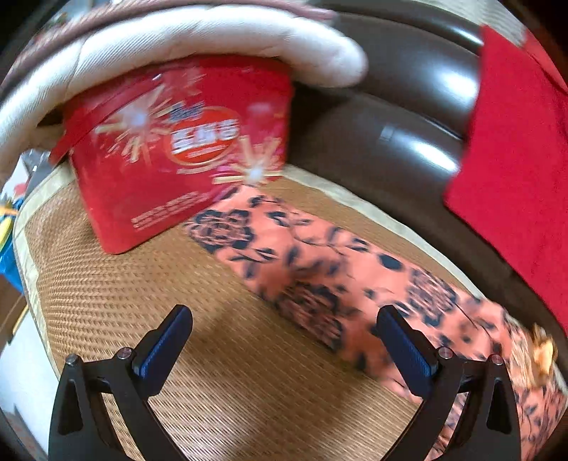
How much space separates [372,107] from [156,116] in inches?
12.63

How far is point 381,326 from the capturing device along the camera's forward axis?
0.345 ft

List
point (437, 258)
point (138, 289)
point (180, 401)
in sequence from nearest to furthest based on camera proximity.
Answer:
1. point (180, 401)
2. point (138, 289)
3. point (437, 258)

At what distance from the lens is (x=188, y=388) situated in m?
0.124

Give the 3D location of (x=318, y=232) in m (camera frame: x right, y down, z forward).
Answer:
(0.042, -0.012, 0.249)

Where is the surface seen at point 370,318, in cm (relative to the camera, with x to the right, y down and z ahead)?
(8.0, 6.9, 17.9)

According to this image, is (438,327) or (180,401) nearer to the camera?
(180,401)

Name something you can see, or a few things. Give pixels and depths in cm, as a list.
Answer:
- red bag (178,153): 19.8 cm

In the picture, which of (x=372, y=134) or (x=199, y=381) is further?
(x=372, y=134)

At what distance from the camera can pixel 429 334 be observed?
0.168 metres

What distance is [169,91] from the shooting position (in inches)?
6.03

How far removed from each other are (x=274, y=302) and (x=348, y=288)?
0.072m

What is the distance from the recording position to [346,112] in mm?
305

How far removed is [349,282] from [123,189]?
24.7 cm

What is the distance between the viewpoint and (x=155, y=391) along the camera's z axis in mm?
62

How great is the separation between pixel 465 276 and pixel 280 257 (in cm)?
28.6

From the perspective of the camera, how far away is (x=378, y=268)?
0.218 metres

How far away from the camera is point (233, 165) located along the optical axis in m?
0.256
